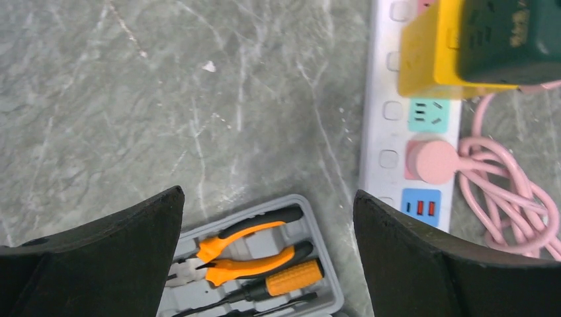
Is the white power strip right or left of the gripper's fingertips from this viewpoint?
Right.
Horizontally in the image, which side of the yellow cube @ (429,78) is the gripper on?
Left.
